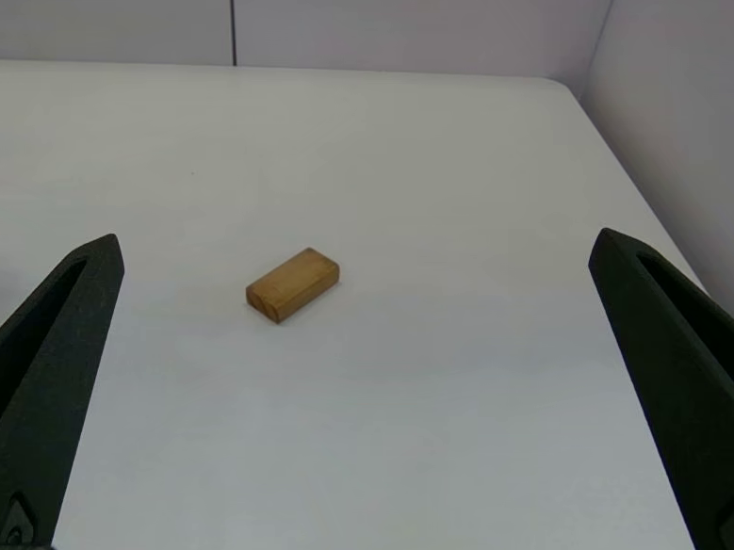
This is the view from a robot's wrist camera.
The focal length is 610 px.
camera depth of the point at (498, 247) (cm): 46
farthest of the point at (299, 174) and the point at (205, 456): point at (299, 174)
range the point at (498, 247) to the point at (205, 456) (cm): 26
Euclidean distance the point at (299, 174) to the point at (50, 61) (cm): 37
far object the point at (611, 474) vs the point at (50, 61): point at (50, 61)
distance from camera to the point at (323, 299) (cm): 40
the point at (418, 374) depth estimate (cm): 35
